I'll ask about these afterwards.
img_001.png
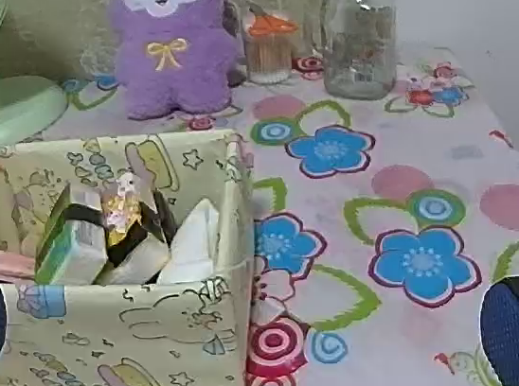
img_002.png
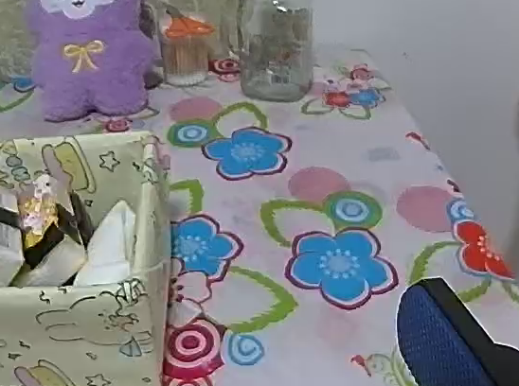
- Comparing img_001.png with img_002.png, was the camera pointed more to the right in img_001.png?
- No.
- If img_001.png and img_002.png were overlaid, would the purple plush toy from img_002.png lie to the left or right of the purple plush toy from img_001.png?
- Left.
